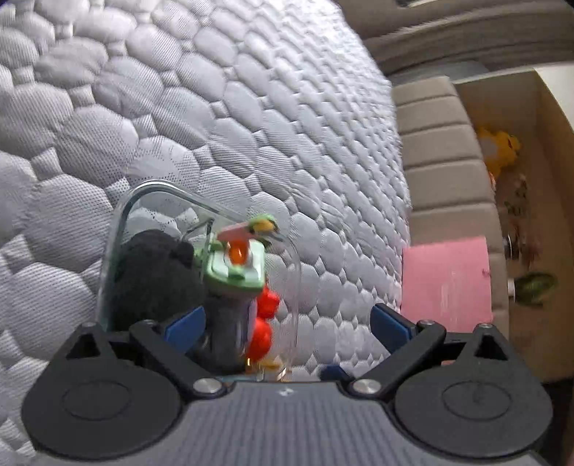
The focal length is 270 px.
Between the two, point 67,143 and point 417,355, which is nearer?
point 417,355

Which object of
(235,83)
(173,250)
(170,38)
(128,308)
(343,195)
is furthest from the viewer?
(343,195)

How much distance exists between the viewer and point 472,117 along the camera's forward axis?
1160mm

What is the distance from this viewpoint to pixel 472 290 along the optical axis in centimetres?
55.4

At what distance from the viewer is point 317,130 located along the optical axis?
464 mm

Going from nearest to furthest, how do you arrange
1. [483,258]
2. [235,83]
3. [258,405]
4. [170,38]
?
[258,405] → [170,38] → [235,83] → [483,258]

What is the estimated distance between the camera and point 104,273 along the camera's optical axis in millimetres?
135

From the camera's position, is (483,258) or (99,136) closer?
(99,136)

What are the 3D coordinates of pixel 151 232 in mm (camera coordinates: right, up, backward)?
(-92, 1, -169)

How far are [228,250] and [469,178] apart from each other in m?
0.969

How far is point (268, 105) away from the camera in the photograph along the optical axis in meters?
0.369

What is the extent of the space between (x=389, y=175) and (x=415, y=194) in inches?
9.89

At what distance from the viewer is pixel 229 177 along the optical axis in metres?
0.292

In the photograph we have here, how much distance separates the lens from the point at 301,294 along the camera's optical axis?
1.162 ft

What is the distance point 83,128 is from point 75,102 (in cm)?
2.9

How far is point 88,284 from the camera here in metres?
0.163

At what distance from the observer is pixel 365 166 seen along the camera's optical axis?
0.616 meters

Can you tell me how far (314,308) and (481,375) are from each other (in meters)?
0.329

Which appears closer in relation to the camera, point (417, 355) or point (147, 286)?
point (417, 355)

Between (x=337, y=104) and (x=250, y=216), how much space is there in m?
0.402

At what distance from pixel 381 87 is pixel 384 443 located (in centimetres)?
118.9

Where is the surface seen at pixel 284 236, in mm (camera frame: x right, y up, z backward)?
(-3, -5, -347)

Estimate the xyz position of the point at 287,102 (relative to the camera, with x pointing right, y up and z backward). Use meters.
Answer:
(0.000, 0.211, -0.406)
